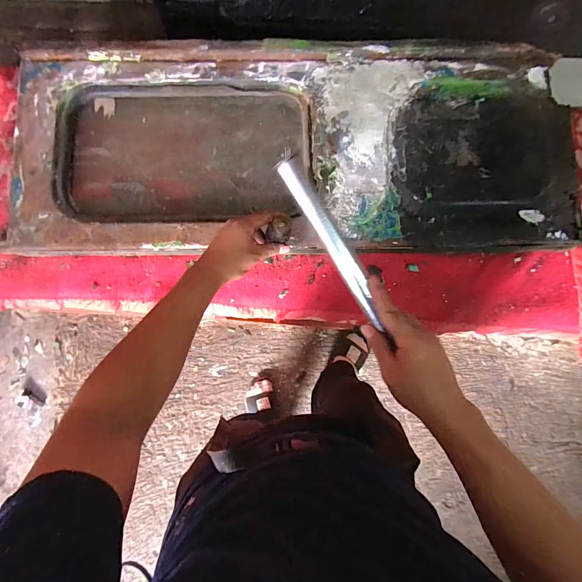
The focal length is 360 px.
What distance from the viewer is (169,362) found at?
0.405 m

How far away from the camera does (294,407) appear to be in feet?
4.256

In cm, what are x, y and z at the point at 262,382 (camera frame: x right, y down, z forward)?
(-10.1, 31.8, 129.0)

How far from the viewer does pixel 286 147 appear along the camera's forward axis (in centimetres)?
66.1

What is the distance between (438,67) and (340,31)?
19.7cm

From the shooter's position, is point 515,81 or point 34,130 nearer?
point 34,130

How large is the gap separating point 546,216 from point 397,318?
1.494ft

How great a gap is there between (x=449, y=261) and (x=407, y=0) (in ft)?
1.518

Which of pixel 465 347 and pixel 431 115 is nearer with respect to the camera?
pixel 431 115

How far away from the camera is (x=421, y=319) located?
2.278 ft

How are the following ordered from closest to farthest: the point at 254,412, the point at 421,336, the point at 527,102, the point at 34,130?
the point at 421,336 < the point at 34,130 < the point at 527,102 < the point at 254,412

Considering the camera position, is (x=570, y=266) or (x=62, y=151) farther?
(x=570, y=266)

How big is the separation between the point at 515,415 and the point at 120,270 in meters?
1.362

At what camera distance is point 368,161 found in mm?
652

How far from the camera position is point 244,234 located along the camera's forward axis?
476 mm

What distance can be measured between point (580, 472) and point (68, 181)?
1730 mm

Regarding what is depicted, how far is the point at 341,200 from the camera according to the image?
0.643 meters

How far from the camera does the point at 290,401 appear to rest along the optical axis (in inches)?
50.88

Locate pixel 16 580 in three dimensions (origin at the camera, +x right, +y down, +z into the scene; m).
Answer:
(-0.152, 0.160, 0.201)

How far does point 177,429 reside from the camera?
1.264 metres

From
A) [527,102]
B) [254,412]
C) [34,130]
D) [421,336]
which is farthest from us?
[254,412]

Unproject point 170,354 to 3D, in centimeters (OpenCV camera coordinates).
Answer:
(-13.6, 7.1, 40.6)

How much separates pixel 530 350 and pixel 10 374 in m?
1.919
